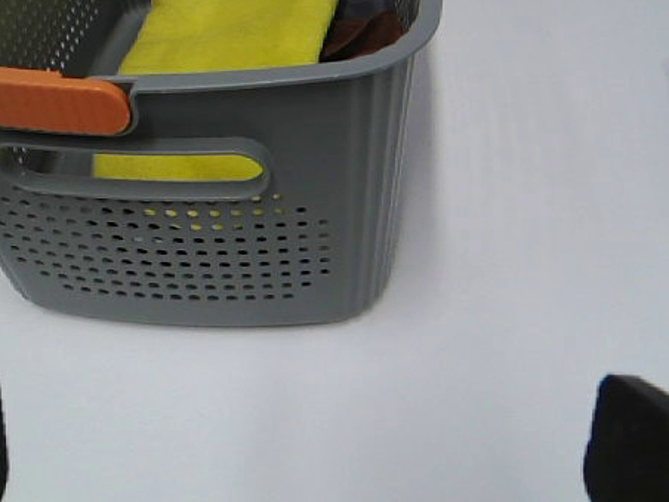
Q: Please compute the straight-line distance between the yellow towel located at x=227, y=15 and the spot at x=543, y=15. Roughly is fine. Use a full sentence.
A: The segment joining the yellow towel located at x=227, y=15 and the spot at x=543, y=15 has a length of 25cm.
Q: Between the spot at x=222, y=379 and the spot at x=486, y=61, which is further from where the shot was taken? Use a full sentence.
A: Depth comparison of the spot at x=486, y=61 and the spot at x=222, y=379: the farther is the spot at x=486, y=61.
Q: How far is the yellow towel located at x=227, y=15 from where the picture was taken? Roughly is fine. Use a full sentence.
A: The yellow towel located at x=227, y=15 sits 51cm from the camera.
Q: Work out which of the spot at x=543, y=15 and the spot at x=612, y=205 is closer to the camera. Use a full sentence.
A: When the spot at x=543, y=15 and the spot at x=612, y=205 are compared by distance to the camera, the closer is the spot at x=612, y=205.
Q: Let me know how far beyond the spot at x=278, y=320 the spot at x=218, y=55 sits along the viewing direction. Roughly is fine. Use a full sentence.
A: The difference in camera distance, the spot at x=218, y=55 minus the spot at x=278, y=320, is 8cm.
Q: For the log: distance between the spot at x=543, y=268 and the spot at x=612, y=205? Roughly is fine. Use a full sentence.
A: The distance of the spot at x=543, y=268 from the spot at x=612, y=205 is about 7cm.
